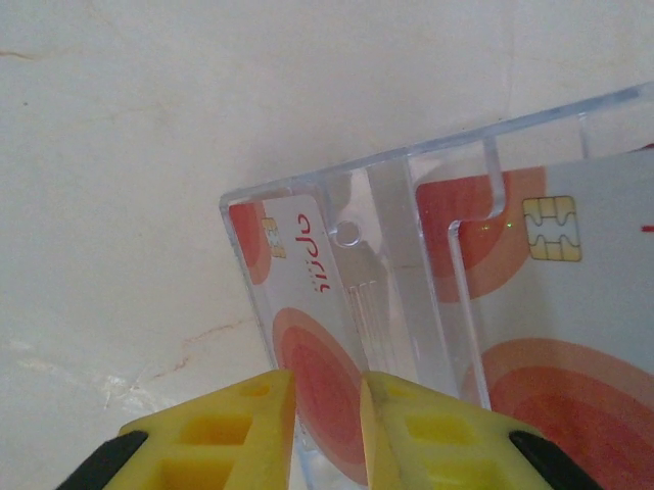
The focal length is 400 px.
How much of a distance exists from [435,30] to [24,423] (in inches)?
7.63

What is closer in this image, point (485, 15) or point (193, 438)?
point (193, 438)

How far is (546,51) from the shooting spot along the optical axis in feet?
0.428

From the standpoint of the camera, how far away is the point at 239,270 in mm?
136

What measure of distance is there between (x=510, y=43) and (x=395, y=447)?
0.128 meters

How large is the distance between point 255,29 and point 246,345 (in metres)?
0.104

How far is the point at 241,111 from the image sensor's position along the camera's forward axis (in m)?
0.127

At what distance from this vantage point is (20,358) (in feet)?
0.448

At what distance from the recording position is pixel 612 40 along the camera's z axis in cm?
13.1

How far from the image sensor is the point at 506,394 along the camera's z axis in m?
0.086

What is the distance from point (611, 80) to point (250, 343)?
15.2 cm

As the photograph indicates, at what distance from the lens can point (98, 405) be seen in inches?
5.58

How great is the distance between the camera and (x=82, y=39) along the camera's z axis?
0.392 ft

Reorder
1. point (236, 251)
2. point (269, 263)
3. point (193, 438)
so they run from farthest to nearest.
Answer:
point (236, 251) → point (269, 263) → point (193, 438)

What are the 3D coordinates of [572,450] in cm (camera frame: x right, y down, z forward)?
(4.7, 3.9, 7.6)

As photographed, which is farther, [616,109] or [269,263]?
[616,109]

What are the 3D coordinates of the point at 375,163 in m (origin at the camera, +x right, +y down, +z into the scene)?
(0.017, -0.027, 0.132)
